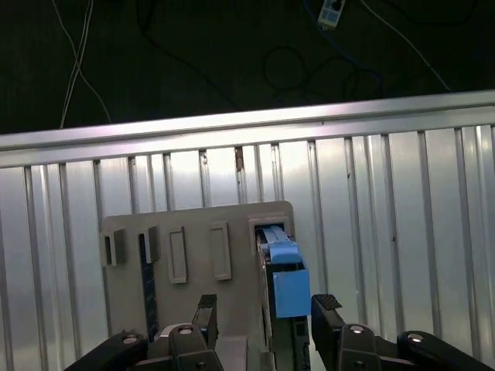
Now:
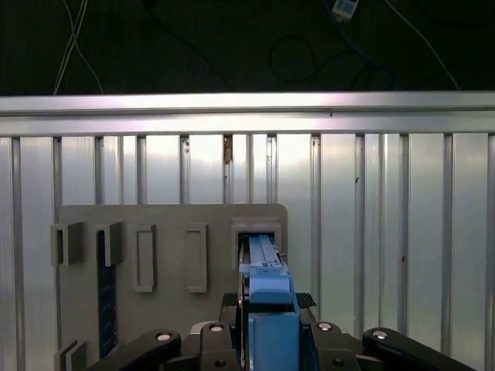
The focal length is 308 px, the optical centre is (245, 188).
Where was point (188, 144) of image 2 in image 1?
[205, 157]
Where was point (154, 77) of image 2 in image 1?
[155, 96]
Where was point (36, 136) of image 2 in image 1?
[79, 160]
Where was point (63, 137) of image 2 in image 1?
[102, 160]
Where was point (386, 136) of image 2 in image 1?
[369, 137]
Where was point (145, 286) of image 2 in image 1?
[180, 278]
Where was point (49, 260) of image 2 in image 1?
[96, 263]
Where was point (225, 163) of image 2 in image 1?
[238, 170]
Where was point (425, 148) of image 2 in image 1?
[403, 144]
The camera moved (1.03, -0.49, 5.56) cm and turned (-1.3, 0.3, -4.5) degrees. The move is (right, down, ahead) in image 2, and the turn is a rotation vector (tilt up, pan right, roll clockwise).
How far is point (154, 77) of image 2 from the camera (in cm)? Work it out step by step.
Match in image 1: (155, 96)
Lens distortion: small
Corrected for the turn = (155, 96) rotated by (1.3, -0.3, 4.5) degrees = (160, 81)
Shift in x = 160 - 154 = 6 px, too small to triangulate
Estimated depth ≈ 111.4 cm
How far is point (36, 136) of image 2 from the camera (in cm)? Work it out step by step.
Match in image 1: (79, 160)
Lens distortion: small
Corrected for the turn = (79, 160) rotated by (1.3, -0.3, 4.5) degrees = (79, 140)
Shift in x = 79 - 36 = 43 px
Pixels from centre = 79 - 245 = -166 px
Depth = (focal length * move right - pixels from centre * move ahead) / shift = (308 * 1.03 - (-166) * 5.56) / 43 = (317.24 - (-922.96)) / 43 = 1240.2 / 43 = 28.8 cm
